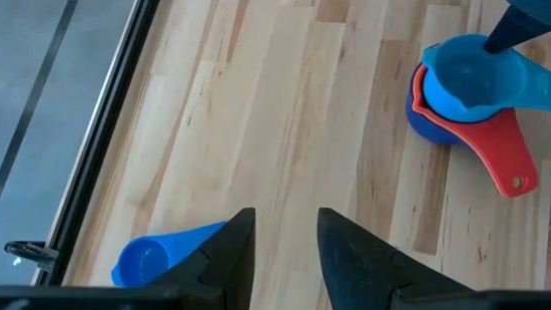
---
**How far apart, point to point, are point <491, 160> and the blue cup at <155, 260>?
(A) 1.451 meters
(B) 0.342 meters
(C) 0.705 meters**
(B) 0.342 meters

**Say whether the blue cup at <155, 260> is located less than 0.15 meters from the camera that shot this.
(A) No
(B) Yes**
(A) No

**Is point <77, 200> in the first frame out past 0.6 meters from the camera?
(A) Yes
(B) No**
(B) No

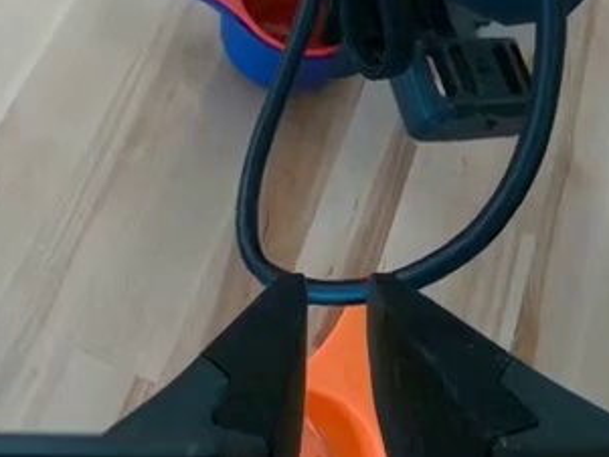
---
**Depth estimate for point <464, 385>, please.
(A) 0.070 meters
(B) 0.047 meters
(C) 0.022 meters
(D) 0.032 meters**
(A) 0.070 meters

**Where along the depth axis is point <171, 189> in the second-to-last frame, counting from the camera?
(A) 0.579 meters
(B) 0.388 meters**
(B) 0.388 meters

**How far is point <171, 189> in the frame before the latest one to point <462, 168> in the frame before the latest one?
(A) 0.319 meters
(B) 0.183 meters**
(A) 0.319 meters

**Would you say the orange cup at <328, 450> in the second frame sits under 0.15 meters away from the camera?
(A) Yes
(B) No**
(B) No

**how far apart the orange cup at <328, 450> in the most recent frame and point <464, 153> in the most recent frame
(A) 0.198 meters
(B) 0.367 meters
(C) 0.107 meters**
(A) 0.198 meters

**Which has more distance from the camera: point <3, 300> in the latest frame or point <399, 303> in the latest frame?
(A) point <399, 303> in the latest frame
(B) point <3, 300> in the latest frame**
(B) point <3, 300> in the latest frame

